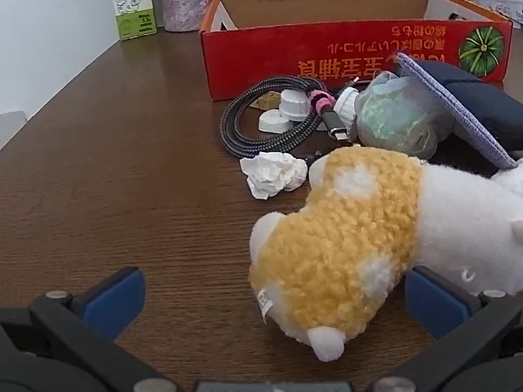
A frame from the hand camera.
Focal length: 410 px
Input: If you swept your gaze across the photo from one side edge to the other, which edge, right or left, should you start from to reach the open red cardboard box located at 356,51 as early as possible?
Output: right
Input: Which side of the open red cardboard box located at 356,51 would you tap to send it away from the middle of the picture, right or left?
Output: left
